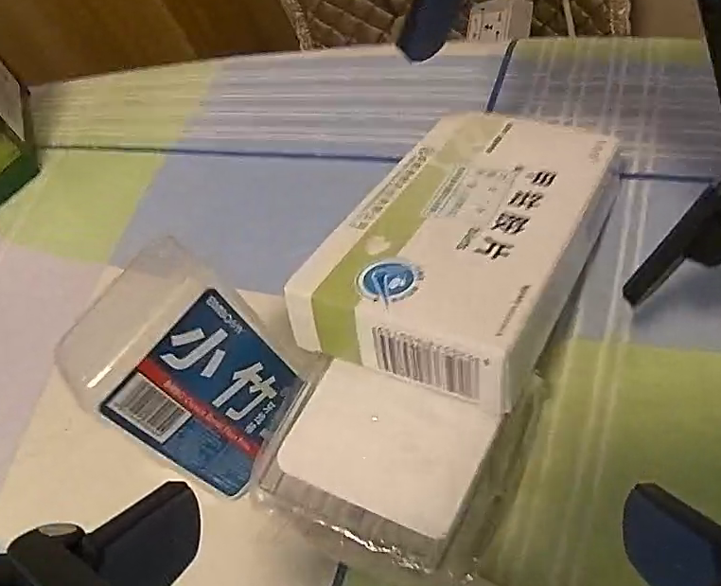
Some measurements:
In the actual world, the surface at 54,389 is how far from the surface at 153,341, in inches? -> ~6 inches
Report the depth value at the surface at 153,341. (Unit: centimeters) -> I'd say 19 centimeters.
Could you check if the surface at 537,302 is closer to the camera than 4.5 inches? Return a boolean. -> False
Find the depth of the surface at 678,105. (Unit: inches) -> The depth is 11 inches.
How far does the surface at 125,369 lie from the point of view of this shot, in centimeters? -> 18 centimeters or so.
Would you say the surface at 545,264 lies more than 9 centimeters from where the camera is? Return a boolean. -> True
